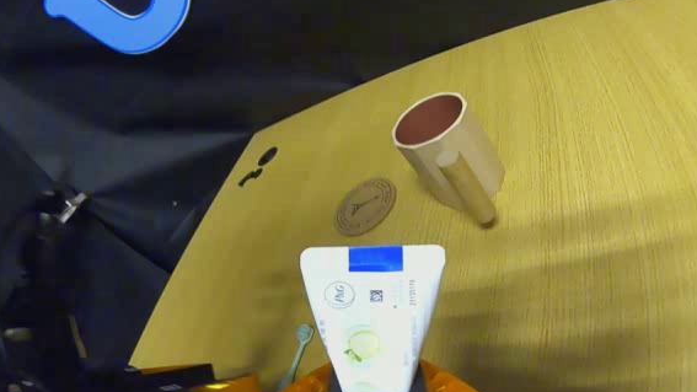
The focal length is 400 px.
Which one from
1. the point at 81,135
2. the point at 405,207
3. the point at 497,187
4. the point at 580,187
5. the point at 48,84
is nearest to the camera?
the point at 580,187

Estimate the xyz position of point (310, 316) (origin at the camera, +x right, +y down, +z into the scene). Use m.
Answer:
(-0.042, 0.146, 0.404)

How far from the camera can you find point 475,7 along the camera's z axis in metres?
0.519

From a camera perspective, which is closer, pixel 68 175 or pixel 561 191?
pixel 561 191

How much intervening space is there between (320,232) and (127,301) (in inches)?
35.78

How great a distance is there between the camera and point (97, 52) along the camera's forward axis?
649 mm

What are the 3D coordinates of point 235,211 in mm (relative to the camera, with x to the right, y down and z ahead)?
(-216, 35, 730)

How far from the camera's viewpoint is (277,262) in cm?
52.4

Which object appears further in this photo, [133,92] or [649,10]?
[133,92]

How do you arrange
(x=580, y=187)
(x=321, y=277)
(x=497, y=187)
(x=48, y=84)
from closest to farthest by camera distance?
(x=321, y=277) < (x=580, y=187) < (x=497, y=187) < (x=48, y=84)

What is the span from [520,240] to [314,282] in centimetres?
24.4

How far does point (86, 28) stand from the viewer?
1.925 ft

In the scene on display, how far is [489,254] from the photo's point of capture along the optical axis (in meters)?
0.316

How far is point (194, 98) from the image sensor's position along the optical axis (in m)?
0.792

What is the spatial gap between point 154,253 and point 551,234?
110.2 cm

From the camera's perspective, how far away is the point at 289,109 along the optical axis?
83.4 cm

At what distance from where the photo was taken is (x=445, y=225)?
376 mm

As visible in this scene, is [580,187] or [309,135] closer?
[580,187]

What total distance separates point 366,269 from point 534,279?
0.701ft

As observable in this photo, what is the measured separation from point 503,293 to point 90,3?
2.677 ft

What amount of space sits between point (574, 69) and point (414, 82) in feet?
0.920

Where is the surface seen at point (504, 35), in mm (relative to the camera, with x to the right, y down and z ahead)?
(248, -294, 551)

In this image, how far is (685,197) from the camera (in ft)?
0.718
